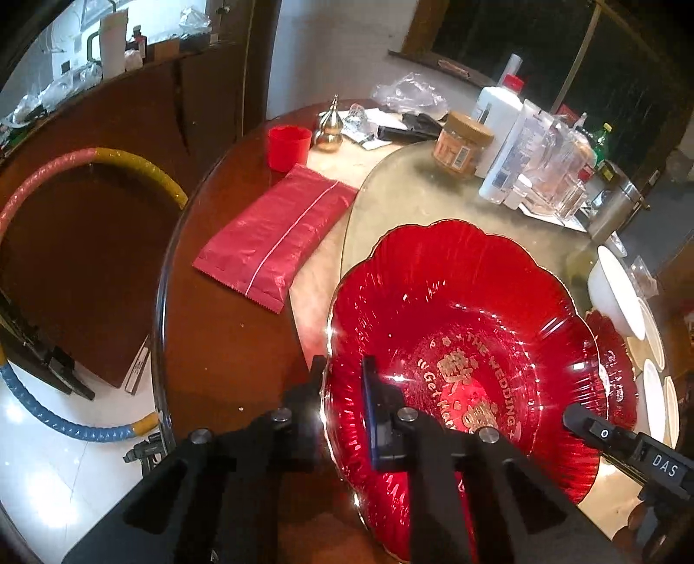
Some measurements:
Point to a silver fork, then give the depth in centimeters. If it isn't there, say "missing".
missing
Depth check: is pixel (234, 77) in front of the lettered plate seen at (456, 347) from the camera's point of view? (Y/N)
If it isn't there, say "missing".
N
